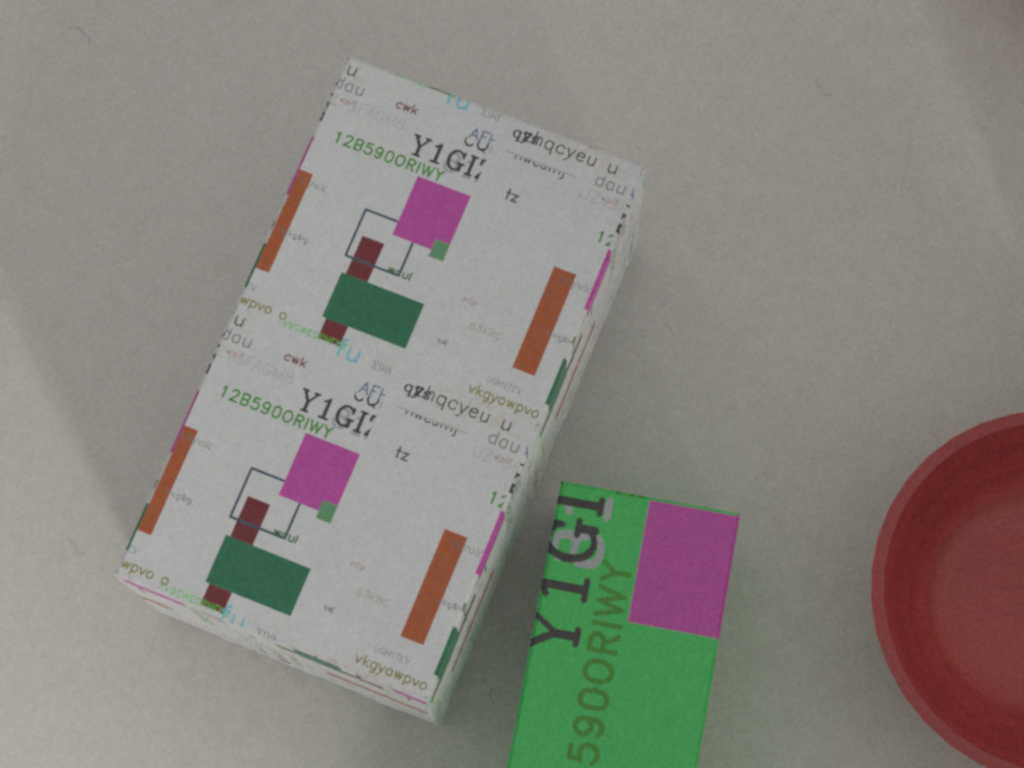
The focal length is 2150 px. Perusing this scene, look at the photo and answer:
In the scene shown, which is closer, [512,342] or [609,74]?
[512,342]

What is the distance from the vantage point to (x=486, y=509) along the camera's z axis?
0.47m

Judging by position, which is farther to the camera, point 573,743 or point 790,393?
point 790,393

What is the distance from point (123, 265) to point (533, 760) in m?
0.17

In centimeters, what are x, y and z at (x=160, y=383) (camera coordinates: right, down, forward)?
(-8.8, 0.0, 53.6)

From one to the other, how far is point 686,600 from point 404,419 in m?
0.08

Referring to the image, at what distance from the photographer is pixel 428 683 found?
17.96 inches

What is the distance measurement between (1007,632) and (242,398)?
19.1cm

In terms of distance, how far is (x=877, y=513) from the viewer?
526 mm

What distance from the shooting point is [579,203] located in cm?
48.2

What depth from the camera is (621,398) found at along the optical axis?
53.4 cm

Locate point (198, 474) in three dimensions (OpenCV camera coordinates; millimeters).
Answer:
(-68, 20, 468)

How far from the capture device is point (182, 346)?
539mm

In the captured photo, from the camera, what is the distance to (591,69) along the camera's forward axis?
1.821 ft

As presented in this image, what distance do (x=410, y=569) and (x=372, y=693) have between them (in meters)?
0.05

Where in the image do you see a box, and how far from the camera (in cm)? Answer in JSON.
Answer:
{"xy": [388, 390], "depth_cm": 47.2}

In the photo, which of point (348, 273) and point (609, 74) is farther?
point (609, 74)

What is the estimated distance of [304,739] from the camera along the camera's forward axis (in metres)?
0.52
